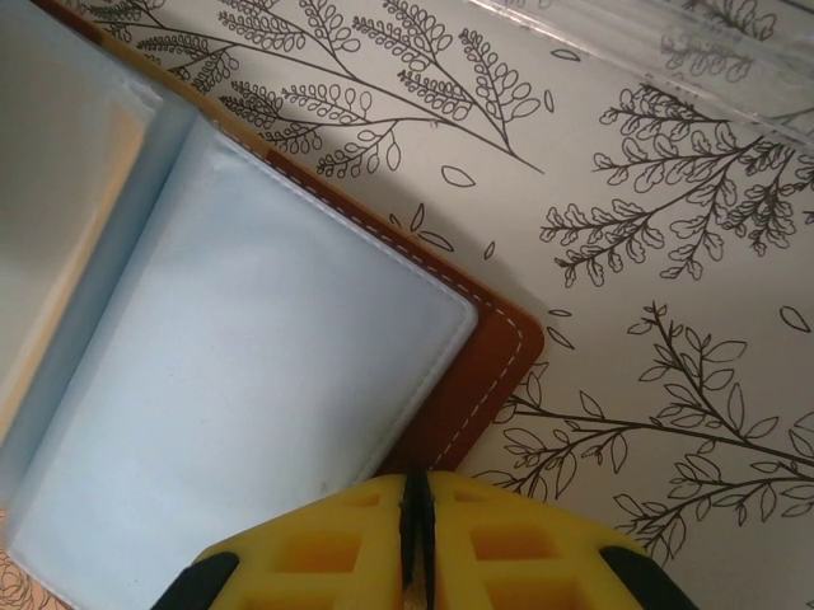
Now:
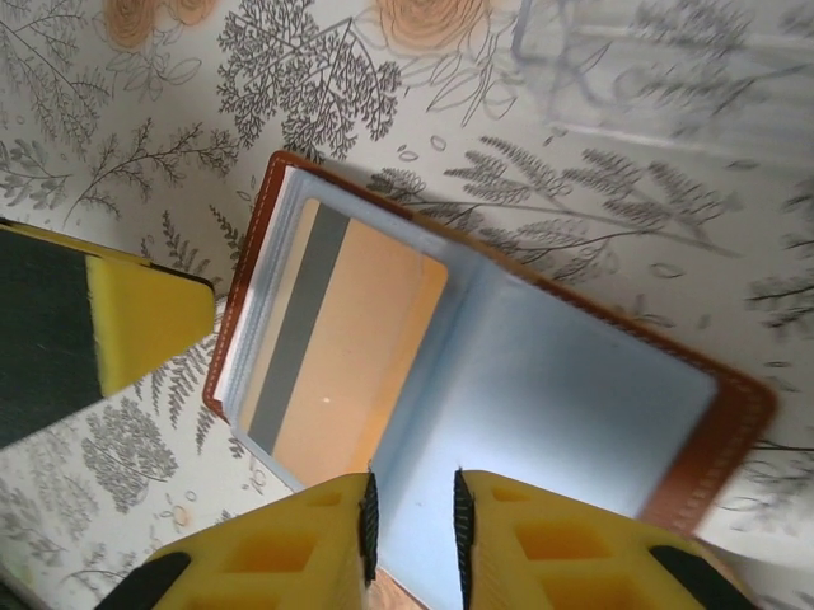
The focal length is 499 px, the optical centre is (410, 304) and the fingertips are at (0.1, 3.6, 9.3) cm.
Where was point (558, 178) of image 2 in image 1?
[346, 27]
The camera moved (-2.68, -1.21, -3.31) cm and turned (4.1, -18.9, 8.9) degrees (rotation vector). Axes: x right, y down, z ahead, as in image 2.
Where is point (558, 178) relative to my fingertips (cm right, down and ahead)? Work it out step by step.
Match in image 1: (346, 27)
Lens distortion: small
Corrected for the turn = (346, 27) rotated by (-4.1, 18.9, -8.9) degrees = (473, 72)
Shift in y = 72 − 178 = -106 px
Pixels from centre = 72 − 304 = -232 px
Depth = (focal length × move down − pixels from centre × move ahead) ÷ shift = (499 × (-1.21) − (-232) × (-3.31)) ÷ (-106) = (-603.79 − 767.92) ÷ (-106) = -1371.71 ÷ (-106) = 12.9 cm
Right of the camera = (x − centre x) × depth ÷ focal length = (558 − 410) × 12.9 ÷ 499 = 3.8 cm
Down from the camera = (y − centre y) × depth ÷ focal length = (178 − 304) × 12.9 ÷ 499 = -3.3 cm
Offset = (right, down, depth) − fingertips = (3.8, -3.3, 12.9) − (0.1, 3.6, 9.3) = (3.7, -6.9, 3.6) cm
Between the fingers? no
